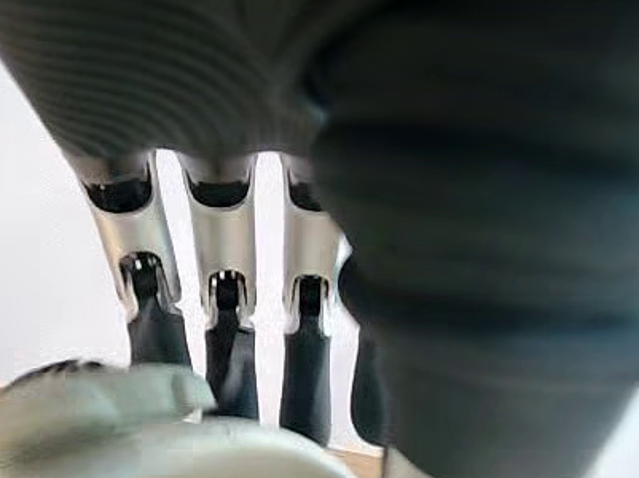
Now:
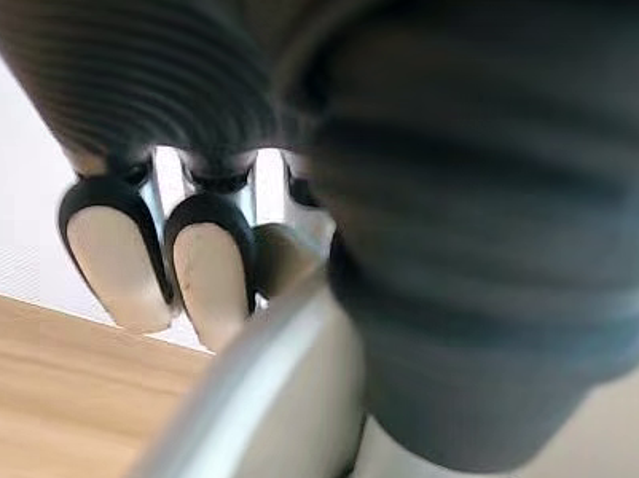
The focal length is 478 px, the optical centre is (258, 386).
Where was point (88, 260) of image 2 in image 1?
moved
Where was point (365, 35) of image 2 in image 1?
on the gripper
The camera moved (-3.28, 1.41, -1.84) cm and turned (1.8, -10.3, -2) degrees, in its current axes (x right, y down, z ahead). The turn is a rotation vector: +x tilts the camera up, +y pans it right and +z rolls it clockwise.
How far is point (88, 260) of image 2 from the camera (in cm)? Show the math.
In image 1: it moved, so can't triangulate
Estimated depth ≈ 9.3 cm
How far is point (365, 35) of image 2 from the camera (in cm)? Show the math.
In image 1: it moves with the camera, so can't triangulate
Estimated depth ≈ 4.5 cm
